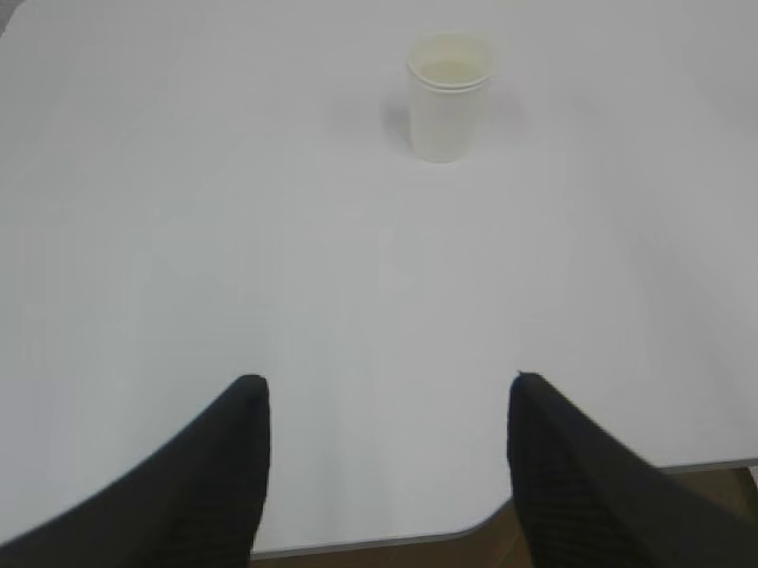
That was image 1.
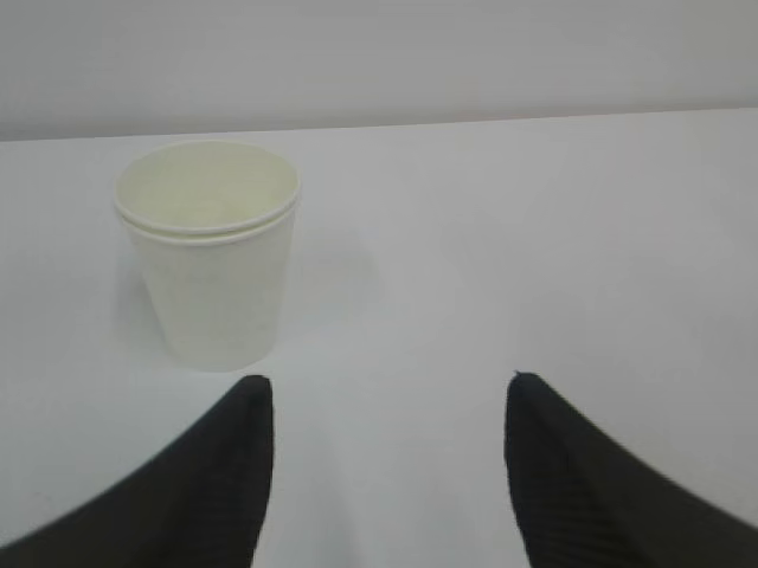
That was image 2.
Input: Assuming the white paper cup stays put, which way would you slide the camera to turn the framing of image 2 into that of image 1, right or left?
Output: Left.
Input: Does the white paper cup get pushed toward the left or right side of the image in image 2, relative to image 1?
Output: Left.
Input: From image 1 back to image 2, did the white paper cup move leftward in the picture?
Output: Yes.
